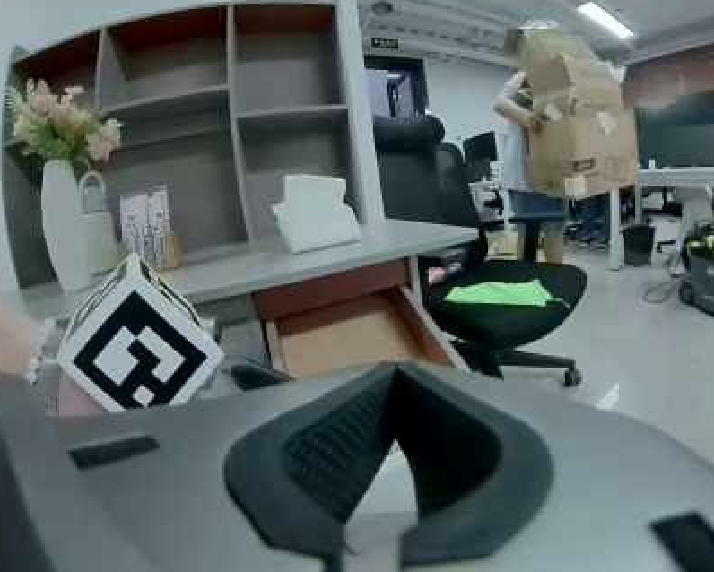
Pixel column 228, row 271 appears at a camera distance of 32.6 centimetres.
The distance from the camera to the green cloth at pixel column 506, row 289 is 72.3 centimetres.
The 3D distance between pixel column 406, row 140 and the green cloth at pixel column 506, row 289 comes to 71.5 centimetres.
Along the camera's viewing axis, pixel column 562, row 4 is 139.6 centimetres out.
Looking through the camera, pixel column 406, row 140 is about 99.6 centimetres away.
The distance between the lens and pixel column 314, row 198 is 36.2 centimetres.
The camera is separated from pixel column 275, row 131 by 60.2 centimetres.
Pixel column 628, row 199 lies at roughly 209.2 centimetres from the camera.
